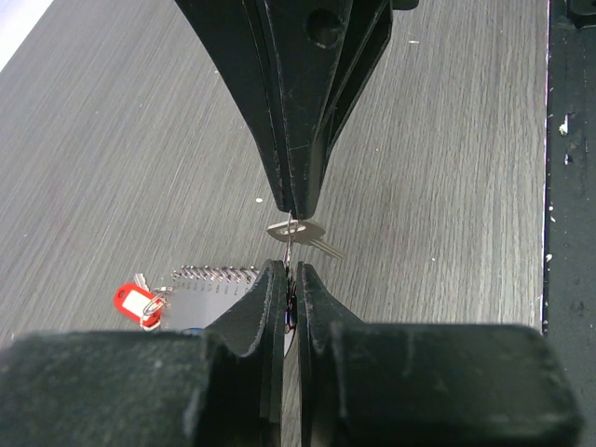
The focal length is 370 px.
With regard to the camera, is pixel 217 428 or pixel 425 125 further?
pixel 425 125

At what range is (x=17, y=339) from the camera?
302mm

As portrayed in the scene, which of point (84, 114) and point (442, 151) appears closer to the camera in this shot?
point (442, 151)

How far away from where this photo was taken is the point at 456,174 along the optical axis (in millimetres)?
241

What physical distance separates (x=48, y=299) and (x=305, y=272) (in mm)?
287

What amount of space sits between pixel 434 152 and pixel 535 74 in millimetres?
92

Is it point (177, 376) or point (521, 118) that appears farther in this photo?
point (521, 118)

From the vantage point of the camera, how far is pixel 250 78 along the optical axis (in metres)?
0.099

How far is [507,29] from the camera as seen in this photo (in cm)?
28.1

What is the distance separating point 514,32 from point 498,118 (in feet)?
0.278

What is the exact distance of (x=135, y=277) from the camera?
0.290m

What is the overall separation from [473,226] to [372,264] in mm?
66

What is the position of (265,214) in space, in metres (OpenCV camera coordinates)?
(-0.025, -0.008, 0.276)

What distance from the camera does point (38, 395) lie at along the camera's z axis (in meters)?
0.030

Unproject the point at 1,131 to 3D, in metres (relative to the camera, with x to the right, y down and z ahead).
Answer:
(-0.380, -0.120, 0.462)

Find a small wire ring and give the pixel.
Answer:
(289, 253)

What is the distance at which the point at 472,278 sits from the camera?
0.690 feet

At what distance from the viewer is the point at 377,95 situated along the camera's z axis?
0.958 ft
